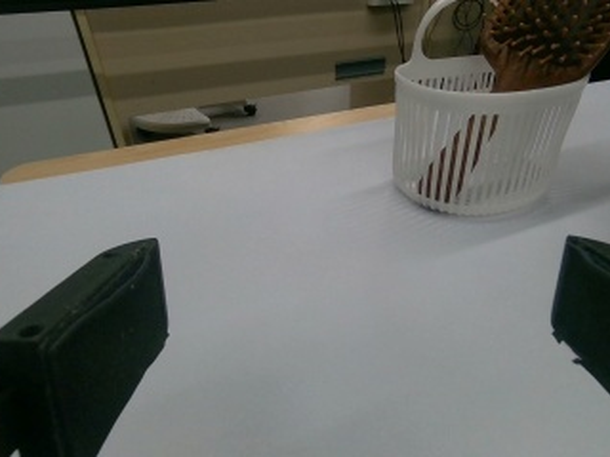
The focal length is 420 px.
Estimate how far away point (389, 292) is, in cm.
24.5
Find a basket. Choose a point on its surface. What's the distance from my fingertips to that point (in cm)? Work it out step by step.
Where the fingertips would meet: pixel (350, 256), depth ≈ 11.4 cm
Basket: pixel (471, 143), depth ≈ 27.3 cm
Ahead = object depth − fingertip depth = 27.3 − 11.4 = 15.9 cm
Right of the fingertips ≈ 9.4 cm
Down from the fingertips ≈ -6.4 cm
Total distance = √(ahead² + right² + down²) = √(15.9² + 9.4² + (-6.4)²) = 19.5 cm
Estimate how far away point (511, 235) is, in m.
0.288
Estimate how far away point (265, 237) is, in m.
0.293
